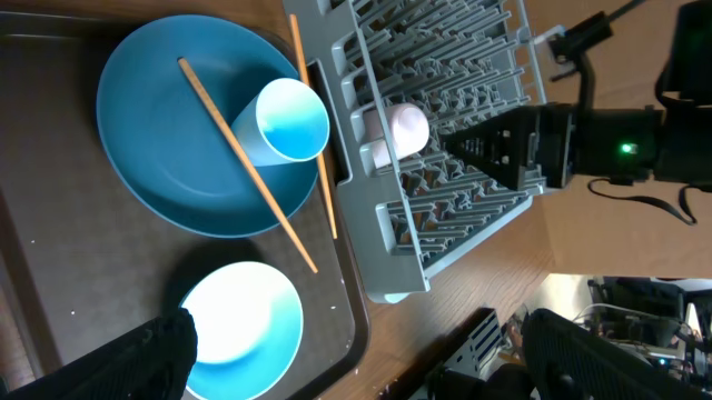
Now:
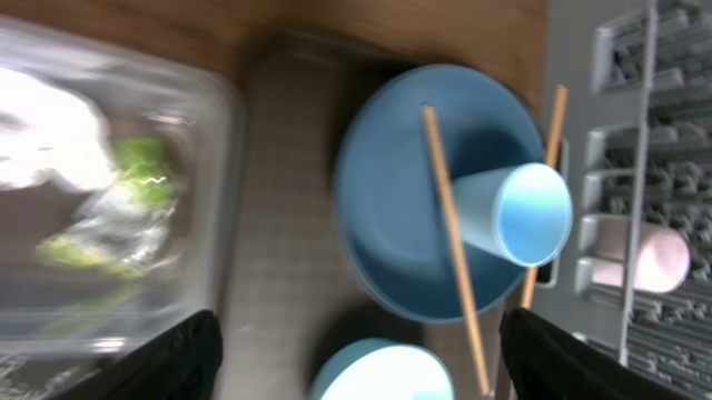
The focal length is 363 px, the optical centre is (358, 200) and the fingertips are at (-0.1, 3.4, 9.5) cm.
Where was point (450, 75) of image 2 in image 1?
[187, 24]
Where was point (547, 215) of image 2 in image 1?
[312, 118]
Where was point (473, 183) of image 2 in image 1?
[244, 115]
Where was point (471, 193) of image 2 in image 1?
[245, 123]
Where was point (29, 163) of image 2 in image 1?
out of view
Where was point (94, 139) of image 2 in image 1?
out of view
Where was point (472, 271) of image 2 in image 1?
[272, 187]
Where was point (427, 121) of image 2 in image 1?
[186, 73]
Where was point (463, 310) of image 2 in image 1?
[277, 218]
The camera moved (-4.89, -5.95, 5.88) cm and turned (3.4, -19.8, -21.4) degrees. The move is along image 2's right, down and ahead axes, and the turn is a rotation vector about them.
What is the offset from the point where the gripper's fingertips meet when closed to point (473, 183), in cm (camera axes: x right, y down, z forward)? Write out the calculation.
In image 1: (244, 115)
Lens distortion: small
With the camera's turn undone = (244, 115) rotated by (-3.4, 19.8, 21.4) degrees = (404, 128)
Shift in x = 404 − 473 = -69 px
Pixels from centre = 404 − 358 = 46 px
Depth = (focal length × move right − pixels from centre × move ahead) / shift = (363 × (-4.89) − 46 × 5.88) / (-69) = (-1775.07 − 270.48) / (-69) = -2045.55 / (-69) = 29.6 cm
Right of the camera = (x − centre x) × depth / focal length = (473 − 358) × 29.6 / 363 = 9.4 cm
Down from the camera = (y − centre y) × depth / focal length = (183 − 200) × 29.6 / 363 = -1.4 cm
From the fingertips = (right, down, depth) − fingertips = (9.4, -1.4, 29.6) − (-0.1, 3.4, 9.5) = (9.5, -4.8, 20.1) cm
Between the fingers? no
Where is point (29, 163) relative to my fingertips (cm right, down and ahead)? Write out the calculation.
In image 1: out of view, so can't triangulate
Estimated depth ≈ 21.0 cm
Right of the camera ≈ -19.3 cm
Down from the camera ≈ -2.2 cm
From the fingertips = (right, down, depth) − fingertips = (-19.3, -2.2, 21.0) − (-0.1, 3.4, 9.5) = (-19.2, -5.6, 11.5) cm
Between the fingers? no
